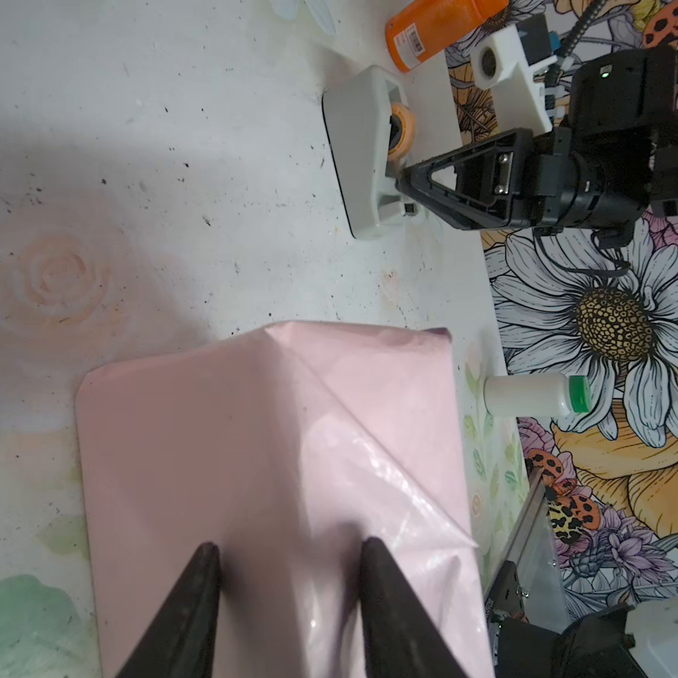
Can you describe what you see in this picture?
A pink, shiny sheet or bag lies on a speckled white table beneath two dark gripper fingers, with a grey tape dispenser, an orange bottle, a white bottle with a green cap and another black robot arm nearby, next to a colourful floral backdrop.

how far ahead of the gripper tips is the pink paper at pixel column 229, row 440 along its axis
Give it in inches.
0.5 inches.

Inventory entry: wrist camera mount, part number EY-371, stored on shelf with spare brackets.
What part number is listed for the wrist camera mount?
The wrist camera mount's part number is EY-371.

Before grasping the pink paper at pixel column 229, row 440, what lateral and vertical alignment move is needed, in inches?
Left by 0.5 inches / up by 1.0 inches.

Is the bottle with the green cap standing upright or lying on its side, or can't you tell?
Can't tell for sure from this angle

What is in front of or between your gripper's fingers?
A pink, shiny sheet or bag

